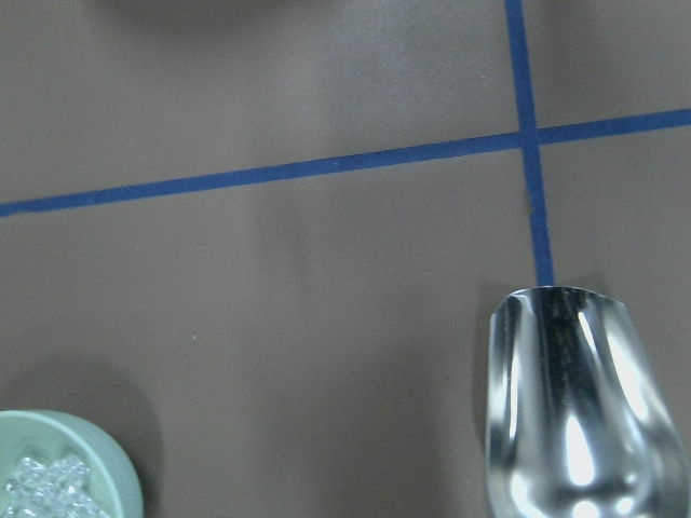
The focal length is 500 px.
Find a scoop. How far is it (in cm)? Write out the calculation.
Position in the image: (584, 445)
Endpoints: (488, 402), (663, 402)
Span in the image = 663 − 488 = 175 px
Real span ≈ 9.1 cm
Depth = focal length × real span ÷ span in the image = 500 × 9.1 ÷ 175 = 26.0 cm
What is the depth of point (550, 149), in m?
0.30
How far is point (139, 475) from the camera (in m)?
0.33
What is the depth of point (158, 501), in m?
0.33
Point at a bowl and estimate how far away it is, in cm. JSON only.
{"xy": [44, 434], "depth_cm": 32.8}
